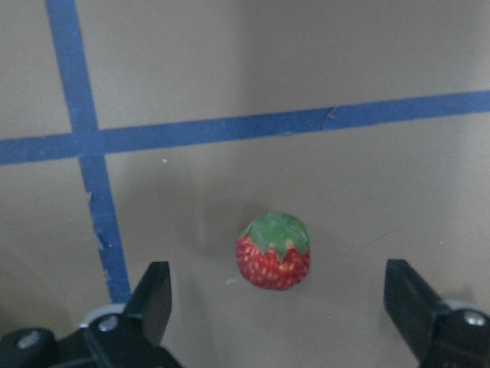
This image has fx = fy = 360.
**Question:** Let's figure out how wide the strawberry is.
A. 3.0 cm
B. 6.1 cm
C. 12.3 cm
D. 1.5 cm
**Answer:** A

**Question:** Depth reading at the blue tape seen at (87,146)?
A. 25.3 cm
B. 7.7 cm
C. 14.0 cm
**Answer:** C

